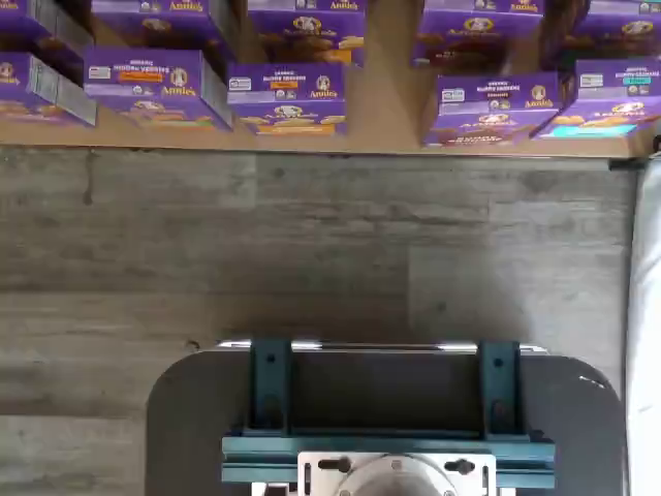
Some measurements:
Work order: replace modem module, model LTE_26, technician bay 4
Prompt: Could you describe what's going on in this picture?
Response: The camera looks down over a grey-brown wood-look floor, with a shelf of packaged goods running along the top. At the bottom is a dark, rounded platform carrying teal brackets and a silver metal plate. Something whitish runs down the right edge.

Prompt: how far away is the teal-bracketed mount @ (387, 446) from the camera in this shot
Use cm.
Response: approximately 59.3cm

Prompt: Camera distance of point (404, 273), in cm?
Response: approximately 99.0cm

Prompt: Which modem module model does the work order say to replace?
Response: The work order says to replace modem module model LTE_26.

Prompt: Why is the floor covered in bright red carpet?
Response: It isn't; it's greyish wood-look planks.

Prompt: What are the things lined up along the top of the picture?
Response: Purple Annie's boxes

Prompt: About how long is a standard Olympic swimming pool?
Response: 50 metres

